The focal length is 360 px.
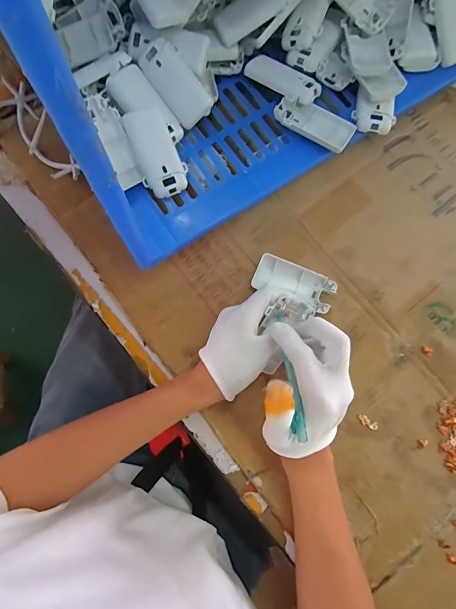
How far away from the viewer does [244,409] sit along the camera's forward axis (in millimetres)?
399

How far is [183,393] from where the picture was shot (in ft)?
1.201

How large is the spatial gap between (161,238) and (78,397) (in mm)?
287

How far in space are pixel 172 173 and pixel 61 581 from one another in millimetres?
382

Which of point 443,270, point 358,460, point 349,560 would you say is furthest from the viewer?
point 443,270

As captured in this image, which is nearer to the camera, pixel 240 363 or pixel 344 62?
pixel 240 363

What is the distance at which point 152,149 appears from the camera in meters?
0.397

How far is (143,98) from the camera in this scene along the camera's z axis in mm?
394

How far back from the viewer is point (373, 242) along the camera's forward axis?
1.448 ft

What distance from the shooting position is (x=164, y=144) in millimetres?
400

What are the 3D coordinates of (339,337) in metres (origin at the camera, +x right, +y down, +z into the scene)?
(0.097, 0.029, 0.313)

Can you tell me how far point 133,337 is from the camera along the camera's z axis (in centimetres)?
42.6

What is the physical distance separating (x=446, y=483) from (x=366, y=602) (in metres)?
0.143

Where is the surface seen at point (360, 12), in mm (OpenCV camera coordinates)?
(156, -343, 419)

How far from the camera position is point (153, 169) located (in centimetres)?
39.8

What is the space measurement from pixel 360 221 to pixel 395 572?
15.21 inches

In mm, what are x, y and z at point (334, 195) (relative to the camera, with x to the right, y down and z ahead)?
(135, -139, 453)

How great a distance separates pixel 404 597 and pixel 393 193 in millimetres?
449

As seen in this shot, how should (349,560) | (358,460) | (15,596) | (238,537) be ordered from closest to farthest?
(15,596) → (349,560) → (358,460) → (238,537)

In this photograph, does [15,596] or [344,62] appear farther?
[344,62]

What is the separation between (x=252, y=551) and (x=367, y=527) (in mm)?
226

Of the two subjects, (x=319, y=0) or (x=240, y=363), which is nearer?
(x=240, y=363)

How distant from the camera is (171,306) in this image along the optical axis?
430 mm
